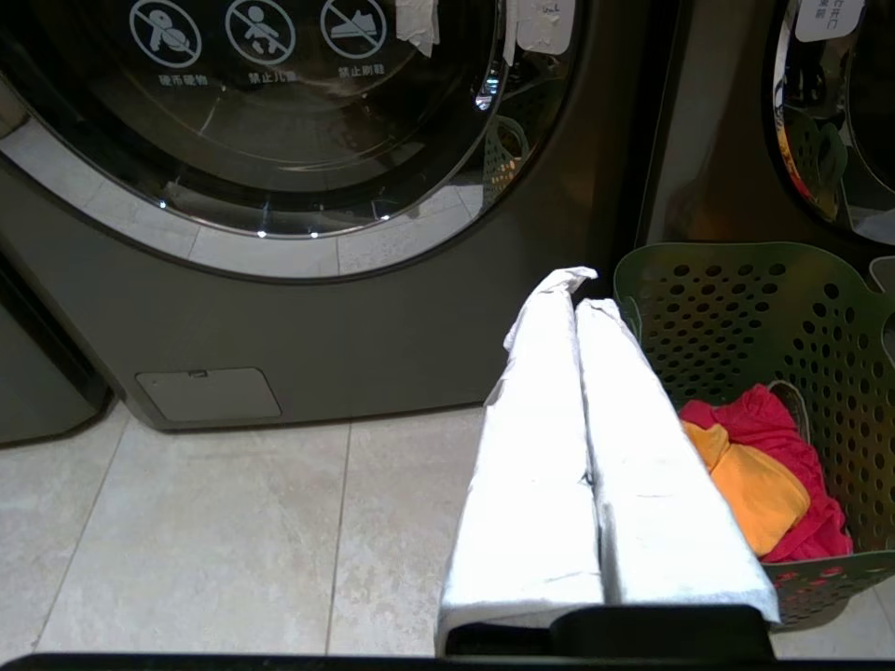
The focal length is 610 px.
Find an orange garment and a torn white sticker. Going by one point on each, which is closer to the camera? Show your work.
Orange garment: pixel (766, 497), depth ~ 63.7 cm
Torn white sticker: pixel (547, 38), depth ~ 52.9 cm
Comparison: 52.9 < 63.7
Answer: torn white sticker
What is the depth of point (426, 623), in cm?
70.5
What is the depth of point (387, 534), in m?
0.773
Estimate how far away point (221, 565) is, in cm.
74.4
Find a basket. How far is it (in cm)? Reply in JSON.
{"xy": [746, 313], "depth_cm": 77.0}
